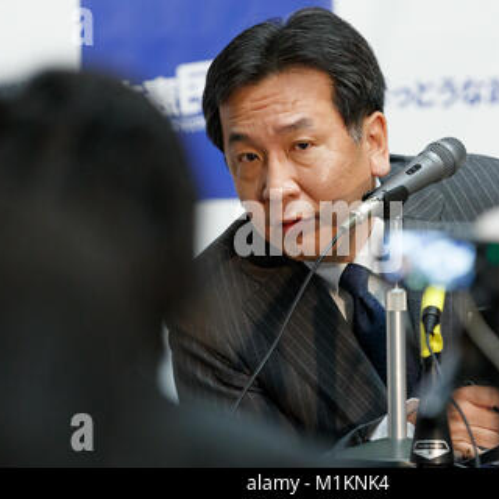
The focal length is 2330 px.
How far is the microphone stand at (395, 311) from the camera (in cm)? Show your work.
Edge pixels: (349, 264), (344, 459)
True span across the line of sight ≈ 16.5 cm
Apparent span = √((349 − 344)² + (459 − 264)²) = 195 px
Distance = focal length × true span ÷ apparent span = 2330 × 16.5 ÷ 195 = 197.2 cm
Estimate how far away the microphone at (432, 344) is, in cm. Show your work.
Edge pixels: (433, 286), (432, 466)
True span across the line of sight ≈ 14.5 cm
Apparent span = √((433 − 432)² + (466 − 286)²) = 180 px
Distance = focal length × true span ÷ apparent span = 2330 × 14.5 ÷ 180 = 187.7 cm
